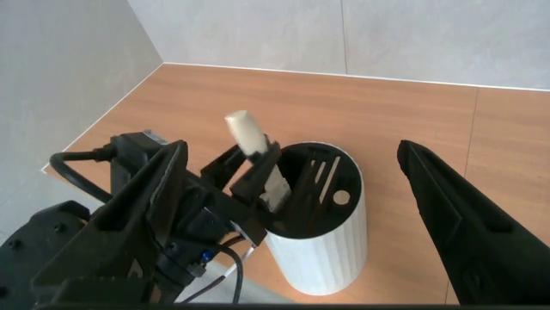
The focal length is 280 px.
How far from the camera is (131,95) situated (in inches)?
41.84

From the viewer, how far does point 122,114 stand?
3.283 ft

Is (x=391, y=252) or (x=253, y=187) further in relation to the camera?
(x=391, y=252)

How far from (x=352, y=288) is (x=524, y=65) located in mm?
574

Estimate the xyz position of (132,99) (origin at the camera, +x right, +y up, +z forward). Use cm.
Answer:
(-52.9, 20.9, 104.8)

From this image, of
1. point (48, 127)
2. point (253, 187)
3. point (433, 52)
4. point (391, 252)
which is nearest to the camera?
point (253, 187)

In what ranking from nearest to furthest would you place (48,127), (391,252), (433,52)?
(391,252)
(433,52)
(48,127)

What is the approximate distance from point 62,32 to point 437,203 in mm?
1094

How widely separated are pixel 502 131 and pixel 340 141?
0.33m

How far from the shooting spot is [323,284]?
0.41 metres

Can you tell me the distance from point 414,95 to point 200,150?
58.1 centimetres

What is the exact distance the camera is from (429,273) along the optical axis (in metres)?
0.43

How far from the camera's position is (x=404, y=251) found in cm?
45.8

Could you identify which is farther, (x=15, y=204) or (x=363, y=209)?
(x=15, y=204)

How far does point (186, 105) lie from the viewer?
94.8 centimetres

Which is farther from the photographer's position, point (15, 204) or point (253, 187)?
point (15, 204)

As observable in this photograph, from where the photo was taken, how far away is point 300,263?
357 millimetres

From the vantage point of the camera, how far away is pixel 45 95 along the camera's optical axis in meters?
0.84

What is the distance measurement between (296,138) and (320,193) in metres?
0.37

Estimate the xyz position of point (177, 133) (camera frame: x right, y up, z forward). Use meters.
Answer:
(-0.298, 0.065, 0.869)

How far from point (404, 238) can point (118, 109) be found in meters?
1.02

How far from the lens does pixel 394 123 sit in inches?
25.97

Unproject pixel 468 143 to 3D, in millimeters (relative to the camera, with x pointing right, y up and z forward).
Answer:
(404, 24, 570)
